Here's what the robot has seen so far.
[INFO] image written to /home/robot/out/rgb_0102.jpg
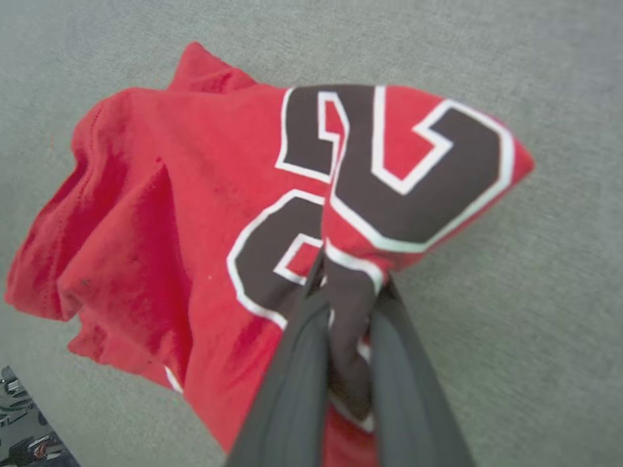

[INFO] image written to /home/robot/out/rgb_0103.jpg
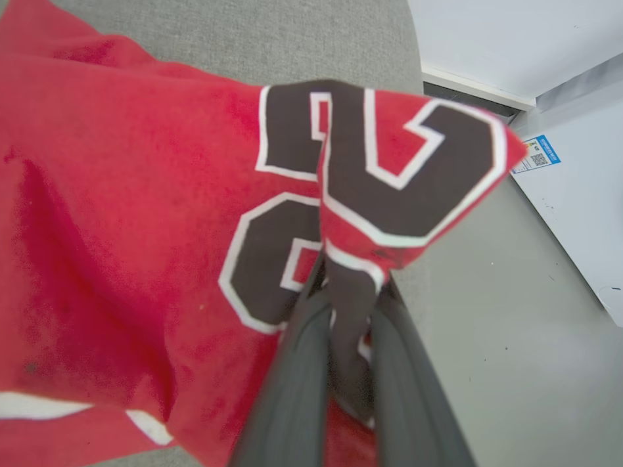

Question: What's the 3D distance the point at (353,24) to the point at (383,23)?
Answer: Around 31 mm.

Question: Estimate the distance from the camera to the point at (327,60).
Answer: 202 mm, roughly.

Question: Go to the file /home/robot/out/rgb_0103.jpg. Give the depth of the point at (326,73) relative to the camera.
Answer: It's 199 mm away.

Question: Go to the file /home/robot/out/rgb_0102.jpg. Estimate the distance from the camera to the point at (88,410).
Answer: Somewhere near 199 mm.

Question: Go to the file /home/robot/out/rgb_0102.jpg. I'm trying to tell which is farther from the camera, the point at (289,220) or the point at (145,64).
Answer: I'd go with the point at (145,64).

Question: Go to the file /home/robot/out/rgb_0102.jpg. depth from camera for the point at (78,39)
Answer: 285 mm.

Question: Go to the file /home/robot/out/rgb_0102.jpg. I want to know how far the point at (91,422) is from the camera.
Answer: Somewhere near 198 mm.

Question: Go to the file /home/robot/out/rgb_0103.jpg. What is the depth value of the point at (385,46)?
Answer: About 229 mm.

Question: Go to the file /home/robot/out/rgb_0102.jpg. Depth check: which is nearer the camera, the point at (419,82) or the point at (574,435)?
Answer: The point at (574,435) is in front.

